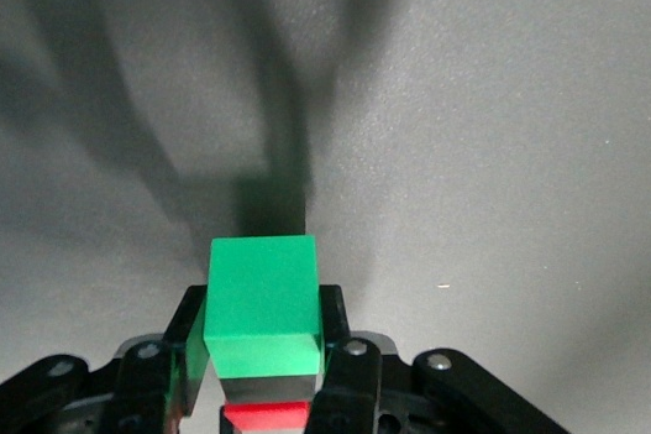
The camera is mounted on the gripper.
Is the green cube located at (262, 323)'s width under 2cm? No
